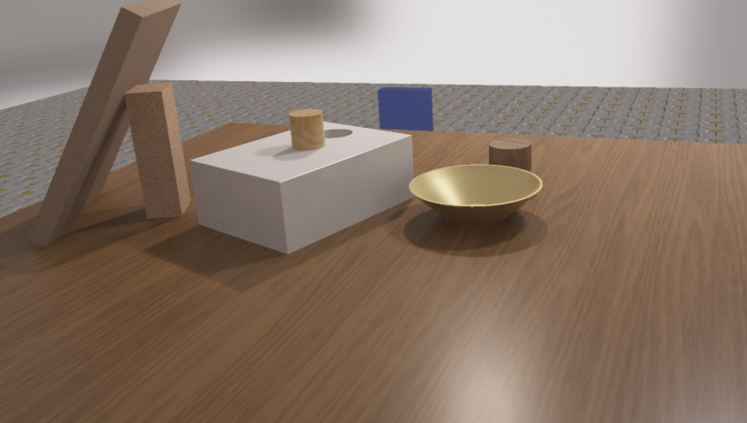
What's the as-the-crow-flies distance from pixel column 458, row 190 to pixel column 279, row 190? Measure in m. 0.18
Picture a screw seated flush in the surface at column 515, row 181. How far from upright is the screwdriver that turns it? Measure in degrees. 44
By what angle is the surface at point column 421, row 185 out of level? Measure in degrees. 45
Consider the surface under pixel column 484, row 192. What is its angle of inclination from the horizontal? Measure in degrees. 42
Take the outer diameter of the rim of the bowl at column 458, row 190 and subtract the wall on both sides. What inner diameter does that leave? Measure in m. 0.11
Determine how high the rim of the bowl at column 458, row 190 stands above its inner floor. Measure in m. 0.03
